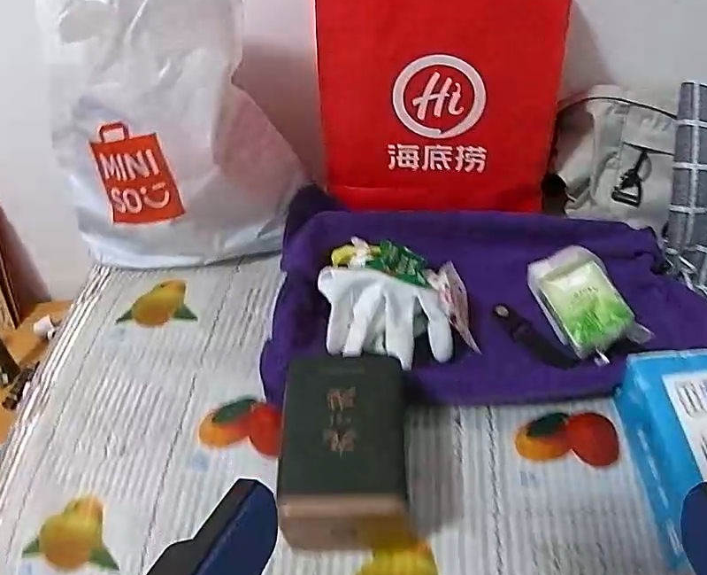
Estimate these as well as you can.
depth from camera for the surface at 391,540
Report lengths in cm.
Somewhere near 31.7 centimeters.
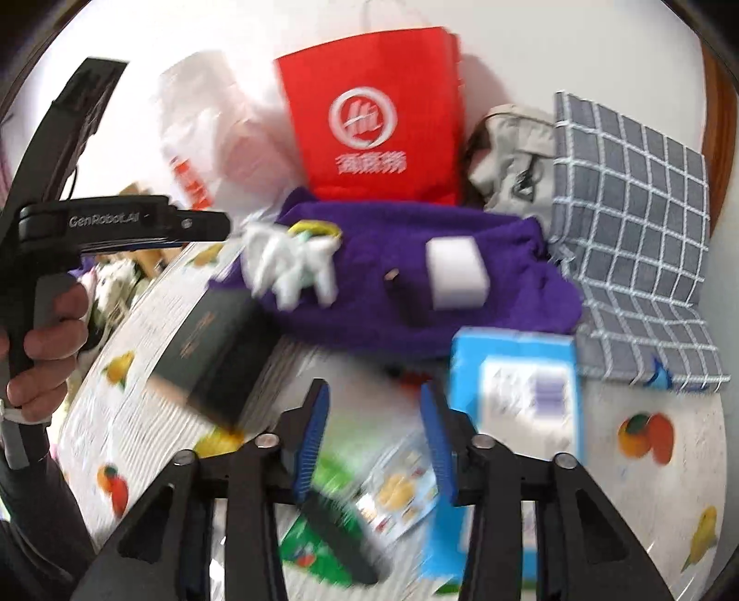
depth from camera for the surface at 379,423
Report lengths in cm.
Somewhere near 20.9 centimeters.
